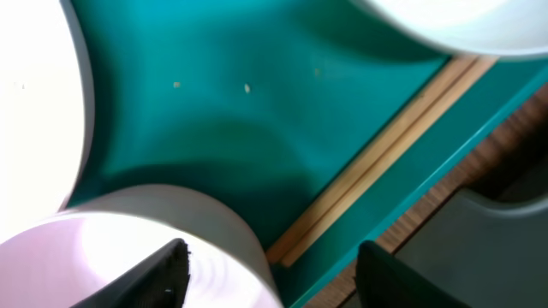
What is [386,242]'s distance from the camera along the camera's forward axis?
0.143 metres

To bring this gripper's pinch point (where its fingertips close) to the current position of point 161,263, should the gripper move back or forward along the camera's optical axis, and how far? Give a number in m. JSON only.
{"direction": "back", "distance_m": 0.021}

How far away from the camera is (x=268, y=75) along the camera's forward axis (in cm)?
11.8

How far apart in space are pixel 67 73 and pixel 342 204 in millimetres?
131

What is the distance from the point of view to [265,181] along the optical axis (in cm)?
13.3

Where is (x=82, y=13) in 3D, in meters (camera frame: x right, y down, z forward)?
(-0.076, -0.057, 0.111)

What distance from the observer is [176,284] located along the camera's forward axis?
3.34 inches

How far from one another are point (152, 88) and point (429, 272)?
14.9 cm

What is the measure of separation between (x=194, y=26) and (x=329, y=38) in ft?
0.180

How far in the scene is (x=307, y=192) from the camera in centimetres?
13.5

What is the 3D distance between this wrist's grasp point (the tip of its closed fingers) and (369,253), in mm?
32

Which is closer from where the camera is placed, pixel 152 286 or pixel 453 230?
pixel 152 286

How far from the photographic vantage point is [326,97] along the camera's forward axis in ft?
0.396

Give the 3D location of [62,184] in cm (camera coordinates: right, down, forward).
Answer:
(-9.4, 1.4, 12.3)

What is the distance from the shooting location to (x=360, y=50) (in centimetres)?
11.5

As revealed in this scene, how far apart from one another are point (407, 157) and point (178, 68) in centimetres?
10.8

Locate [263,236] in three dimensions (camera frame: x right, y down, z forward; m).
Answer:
(-0.004, 0.043, 0.142)

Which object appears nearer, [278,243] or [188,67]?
[188,67]

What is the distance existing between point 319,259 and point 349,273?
1.00 inches

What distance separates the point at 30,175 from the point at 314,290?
0.143 m

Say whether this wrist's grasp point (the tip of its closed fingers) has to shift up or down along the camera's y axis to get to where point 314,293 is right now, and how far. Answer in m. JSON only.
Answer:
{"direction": "down", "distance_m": 0.035}

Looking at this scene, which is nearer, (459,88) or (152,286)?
(152,286)

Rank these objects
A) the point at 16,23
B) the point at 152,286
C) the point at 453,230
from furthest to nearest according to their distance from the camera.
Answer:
1. the point at 453,230
2. the point at 16,23
3. the point at 152,286

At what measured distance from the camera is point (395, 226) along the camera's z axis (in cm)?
13.9

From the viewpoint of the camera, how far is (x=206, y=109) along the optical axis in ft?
0.401

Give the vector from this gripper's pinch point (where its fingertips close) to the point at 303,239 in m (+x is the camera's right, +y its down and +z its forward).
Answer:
(0.016, 0.009, 0.044)

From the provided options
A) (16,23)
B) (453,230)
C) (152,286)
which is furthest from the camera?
(453,230)
